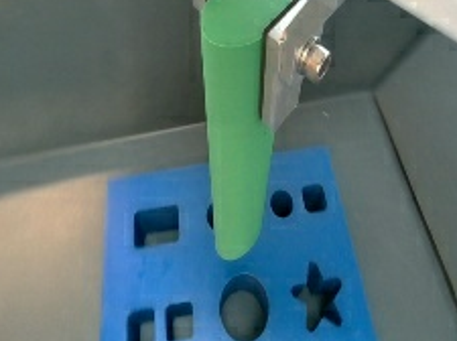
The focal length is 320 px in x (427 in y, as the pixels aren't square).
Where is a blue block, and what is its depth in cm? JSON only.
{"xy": [305, 246], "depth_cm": 29.6}
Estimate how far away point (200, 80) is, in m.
0.377
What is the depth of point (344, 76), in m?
0.413
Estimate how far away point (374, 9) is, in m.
0.359
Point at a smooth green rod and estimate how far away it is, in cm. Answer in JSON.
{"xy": [234, 21], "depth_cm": 11.5}
